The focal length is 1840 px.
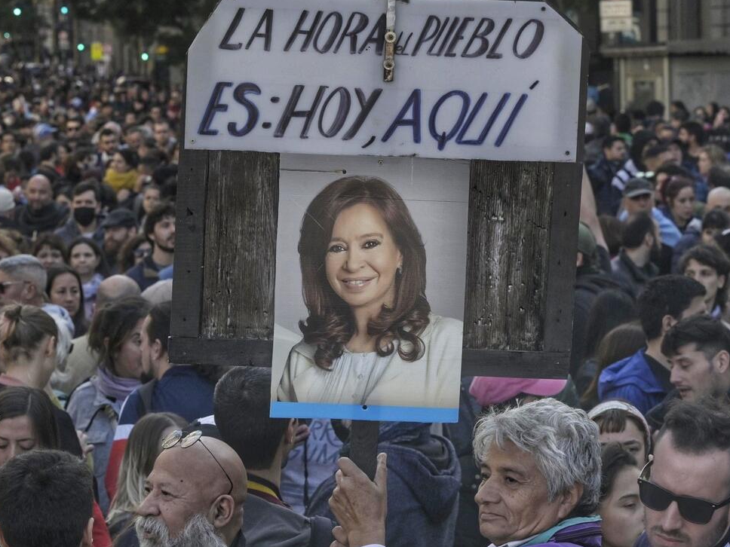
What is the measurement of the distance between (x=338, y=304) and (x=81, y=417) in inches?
143

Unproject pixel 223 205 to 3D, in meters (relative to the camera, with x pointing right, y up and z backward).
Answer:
(-0.33, 0.16, -4.32)

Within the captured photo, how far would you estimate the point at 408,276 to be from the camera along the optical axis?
4.29 m

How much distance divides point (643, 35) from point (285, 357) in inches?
1716

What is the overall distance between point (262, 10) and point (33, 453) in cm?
136

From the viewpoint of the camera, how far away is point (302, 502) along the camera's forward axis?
648 cm

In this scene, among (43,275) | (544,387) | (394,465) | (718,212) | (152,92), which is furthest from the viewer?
(152,92)

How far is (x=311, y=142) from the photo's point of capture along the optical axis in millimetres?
4245

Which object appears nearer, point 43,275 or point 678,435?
point 678,435

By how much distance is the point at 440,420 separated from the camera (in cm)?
424

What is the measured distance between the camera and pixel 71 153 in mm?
19217

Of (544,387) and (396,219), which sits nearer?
(396,219)

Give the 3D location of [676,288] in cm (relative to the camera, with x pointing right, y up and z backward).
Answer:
(128, -6, -761)

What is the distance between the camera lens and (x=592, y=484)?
4324 mm

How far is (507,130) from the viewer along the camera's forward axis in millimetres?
4267

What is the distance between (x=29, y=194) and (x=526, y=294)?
1037 cm

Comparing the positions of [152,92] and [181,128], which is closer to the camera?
[181,128]

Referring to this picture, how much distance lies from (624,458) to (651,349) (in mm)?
2564

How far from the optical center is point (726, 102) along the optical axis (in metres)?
36.4

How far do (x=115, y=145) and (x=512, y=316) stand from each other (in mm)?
18203

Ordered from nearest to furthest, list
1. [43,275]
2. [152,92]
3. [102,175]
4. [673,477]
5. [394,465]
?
1. [673,477]
2. [394,465]
3. [43,275]
4. [102,175]
5. [152,92]

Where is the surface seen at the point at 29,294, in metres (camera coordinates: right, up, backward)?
(-1.68, -0.10, -9.12)

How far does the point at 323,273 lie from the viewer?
169 inches
